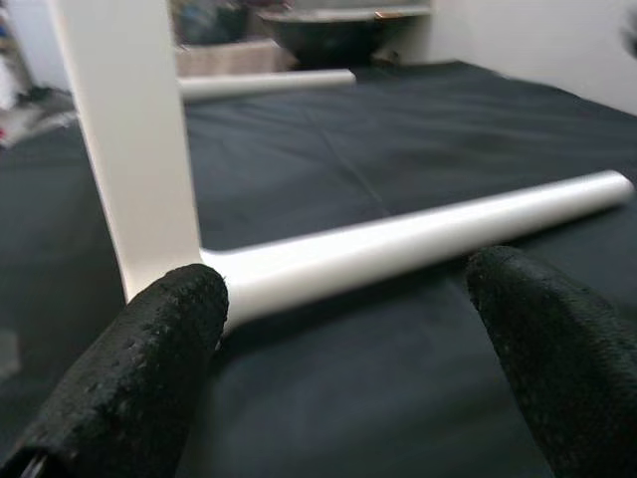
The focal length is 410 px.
What's the distance between the spot at pixel <168, 433> and the spot at pixel <380, 30>?
[A] 1034 mm
[B] 2001 mm
A
I need to know: is the spot at pixel <443, 343> nearer the camera than the spot at pixel <170, 322> is?
[A] Yes
[B] No
B
Which lies at the greater depth: the spot at pixel <335, 260> or the spot at pixel <541, 389>?
[A] the spot at pixel <541, 389>
[B] the spot at pixel <335, 260>
B
If you stretched a string from the spot at pixel <170, 322> straight to the spot at pixel <531, 361>, how long would it be?
[A] 68 mm
[B] 123 mm
A
Could you estimate how far the spot at pixel <531, 361> is from the camera?
[A] 23 mm
[B] 78 mm
[C] 43 mm
[D] 13 mm
B
Using depth, how far is the spot at pixel <335, 260> from the spot at pixel <541, 389>?
[A] 293 mm
[B] 461 mm
[C] 186 mm
C
